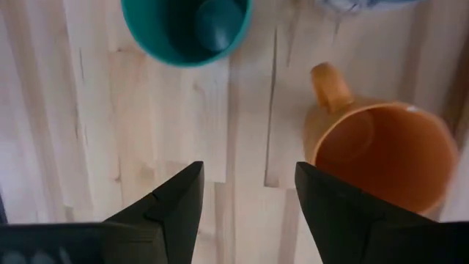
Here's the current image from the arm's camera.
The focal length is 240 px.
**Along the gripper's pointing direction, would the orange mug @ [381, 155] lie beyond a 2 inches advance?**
Yes

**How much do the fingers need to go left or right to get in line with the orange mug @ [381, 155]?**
The lateral move that lines the hand up with the orange mug @ [381, 155] is 12.2 centimetres to the right.

